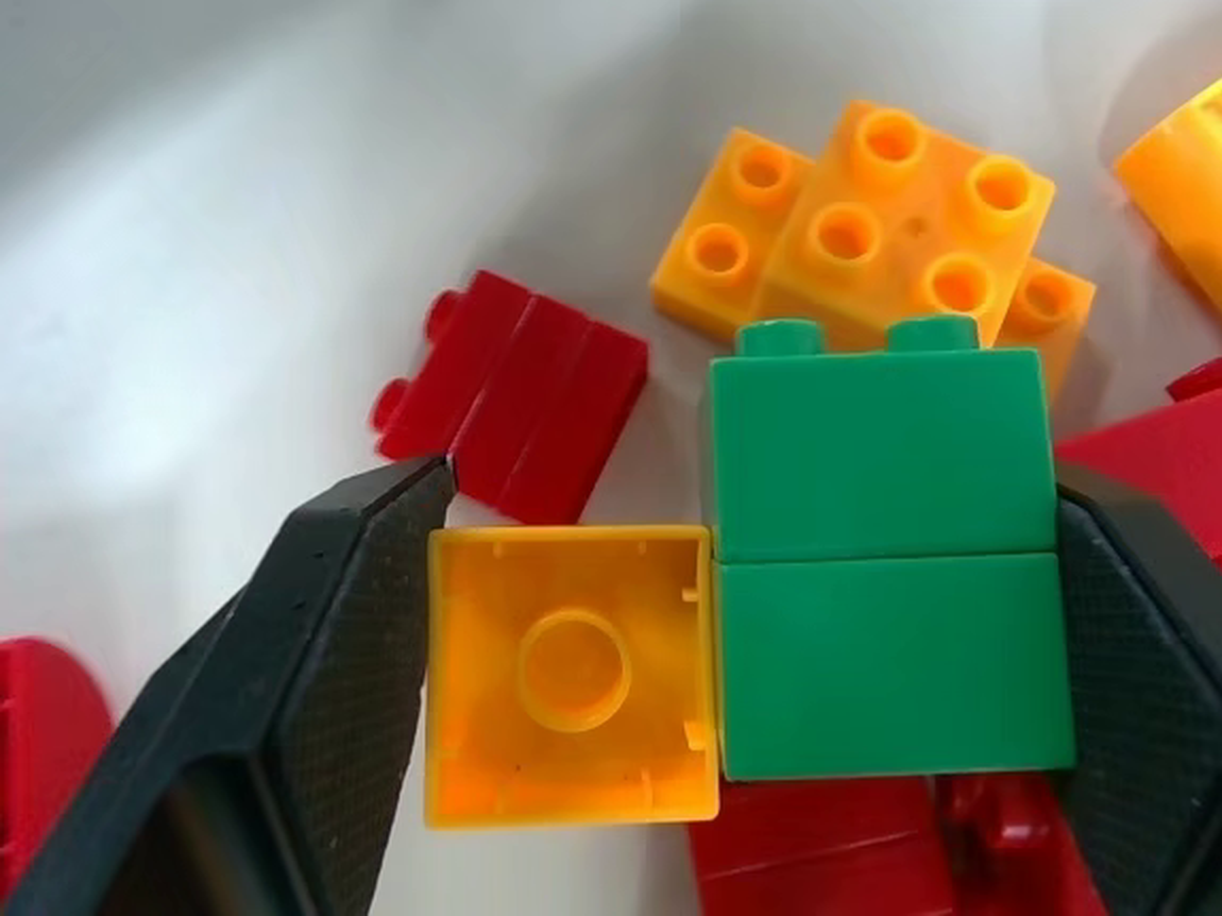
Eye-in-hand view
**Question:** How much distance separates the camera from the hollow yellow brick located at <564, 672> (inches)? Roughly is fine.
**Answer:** The hollow yellow brick located at <564, 672> sits about 3 in away.

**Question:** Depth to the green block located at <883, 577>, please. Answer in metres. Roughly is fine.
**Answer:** The depth is 0.08 m.

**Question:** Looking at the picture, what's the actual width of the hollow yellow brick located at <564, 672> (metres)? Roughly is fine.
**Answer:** It's about 0.03 m across.

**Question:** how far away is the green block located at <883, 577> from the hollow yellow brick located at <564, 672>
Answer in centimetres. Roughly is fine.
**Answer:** Estimated: 3 cm.

